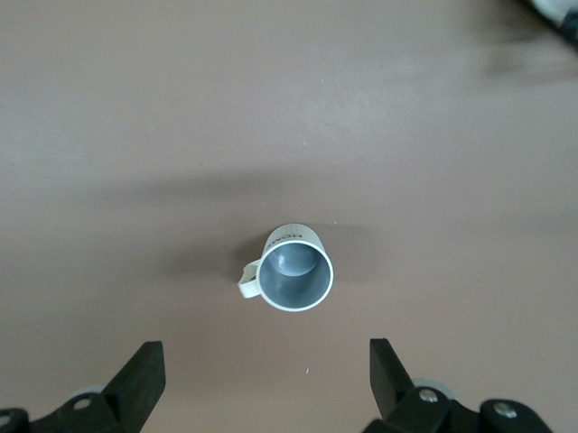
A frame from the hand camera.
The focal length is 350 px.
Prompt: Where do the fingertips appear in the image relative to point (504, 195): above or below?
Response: below

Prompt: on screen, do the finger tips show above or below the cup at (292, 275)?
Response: below

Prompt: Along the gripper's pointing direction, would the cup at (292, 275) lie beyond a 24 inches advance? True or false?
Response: false

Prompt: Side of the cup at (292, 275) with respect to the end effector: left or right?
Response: right

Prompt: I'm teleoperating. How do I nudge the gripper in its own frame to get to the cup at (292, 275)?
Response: right 0.6 inches, down 2.1 inches and forward 12.0 inches

